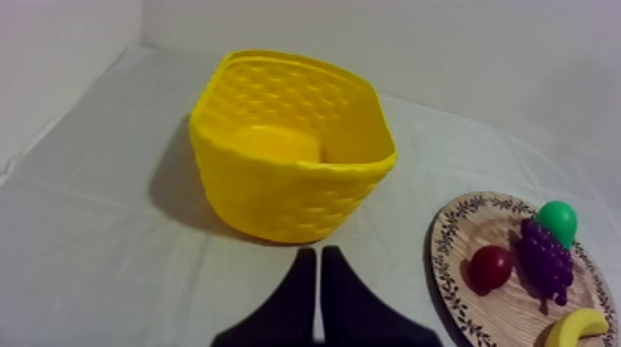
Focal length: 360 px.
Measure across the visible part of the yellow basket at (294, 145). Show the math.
Actual size: about 17.6 cm
Opposite edges: (198, 103), (370, 189)
Size in pixels = sqrt((370 - 198)^2 + (189 - 103)^2) = 192 px
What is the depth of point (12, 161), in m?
0.33
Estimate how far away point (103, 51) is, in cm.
52.0
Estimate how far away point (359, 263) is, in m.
0.36
